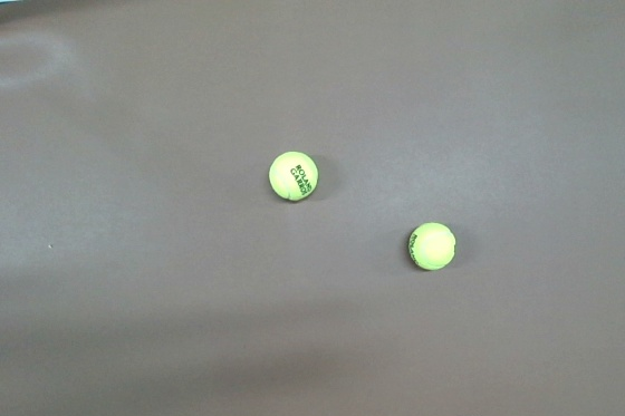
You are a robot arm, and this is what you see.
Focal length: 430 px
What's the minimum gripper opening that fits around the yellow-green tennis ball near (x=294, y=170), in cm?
About 7 centimeters across.
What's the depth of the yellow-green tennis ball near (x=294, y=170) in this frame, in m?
The yellow-green tennis ball near (x=294, y=170) sits about 0.59 meters away.
